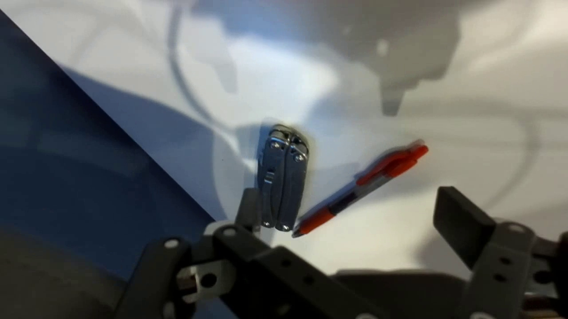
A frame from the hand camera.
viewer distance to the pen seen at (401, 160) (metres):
0.213
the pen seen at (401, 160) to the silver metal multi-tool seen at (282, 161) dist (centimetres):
7.8
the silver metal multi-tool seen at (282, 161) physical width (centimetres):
3.3
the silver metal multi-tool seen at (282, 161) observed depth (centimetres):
21.7
